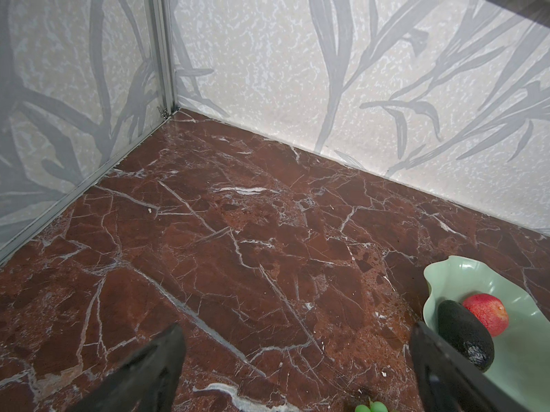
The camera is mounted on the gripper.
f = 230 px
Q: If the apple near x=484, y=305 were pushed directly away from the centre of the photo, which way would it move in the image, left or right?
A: right
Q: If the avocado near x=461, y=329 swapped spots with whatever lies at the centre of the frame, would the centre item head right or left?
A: right
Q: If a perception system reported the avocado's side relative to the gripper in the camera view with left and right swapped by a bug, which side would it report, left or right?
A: left
